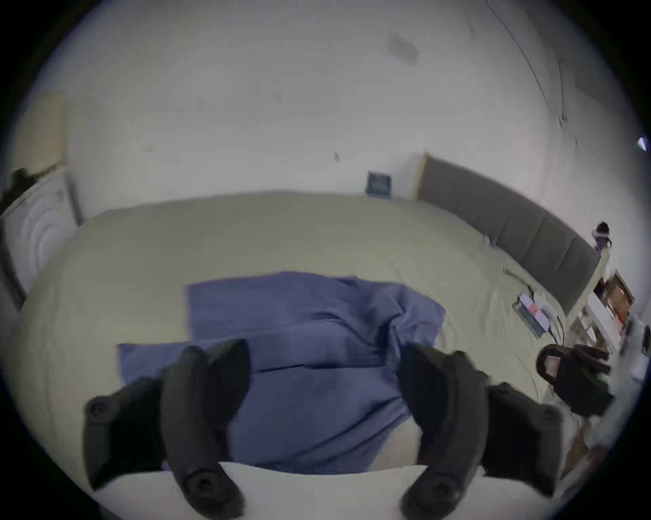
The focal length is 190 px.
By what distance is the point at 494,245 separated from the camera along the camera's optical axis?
25.32 inches

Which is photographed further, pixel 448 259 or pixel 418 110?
pixel 418 110

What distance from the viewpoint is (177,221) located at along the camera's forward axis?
522 millimetres

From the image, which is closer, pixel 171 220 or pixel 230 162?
pixel 171 220

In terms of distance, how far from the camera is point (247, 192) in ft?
2.881

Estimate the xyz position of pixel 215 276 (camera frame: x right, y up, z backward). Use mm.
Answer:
(-216, -31, -337)

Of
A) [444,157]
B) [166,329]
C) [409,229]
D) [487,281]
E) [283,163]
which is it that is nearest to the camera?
[166,329]

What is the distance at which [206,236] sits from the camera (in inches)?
17.87

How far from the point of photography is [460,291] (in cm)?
40.1

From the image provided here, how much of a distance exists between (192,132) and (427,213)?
4.017 ft

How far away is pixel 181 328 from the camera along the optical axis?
22.9cm

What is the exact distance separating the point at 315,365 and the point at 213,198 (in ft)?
2.780

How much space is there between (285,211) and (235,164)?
421 millimetres

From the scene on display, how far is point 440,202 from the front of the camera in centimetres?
96.8

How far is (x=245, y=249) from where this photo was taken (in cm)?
42.8

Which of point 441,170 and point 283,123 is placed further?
point 441,170

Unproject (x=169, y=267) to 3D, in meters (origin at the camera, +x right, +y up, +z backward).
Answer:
(-0.342, -0.014, -0.330)

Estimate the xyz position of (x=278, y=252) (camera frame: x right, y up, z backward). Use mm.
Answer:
(-111, 20, -436)

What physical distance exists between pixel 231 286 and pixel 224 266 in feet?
0.276

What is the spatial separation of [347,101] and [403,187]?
654mm

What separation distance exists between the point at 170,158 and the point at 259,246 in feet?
2.488

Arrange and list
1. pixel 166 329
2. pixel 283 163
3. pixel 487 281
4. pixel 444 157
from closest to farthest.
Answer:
pixel 166 329 → pixel 487 281 → pixel 283 163 → pixel 444 157

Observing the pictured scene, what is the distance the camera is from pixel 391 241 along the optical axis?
1.845 ft
